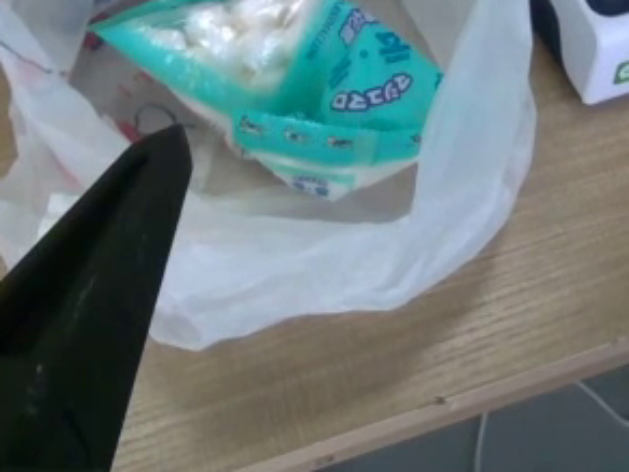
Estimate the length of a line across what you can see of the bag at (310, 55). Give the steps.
Real size ≈ 23.0 cm
Opposite edges: (4, 71), (531, 44)
Apparent size = √((531 − 4)² + (71 − 44)²) = 528 px
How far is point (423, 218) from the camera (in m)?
0.266
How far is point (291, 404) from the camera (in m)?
0.312
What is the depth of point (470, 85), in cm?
29.0
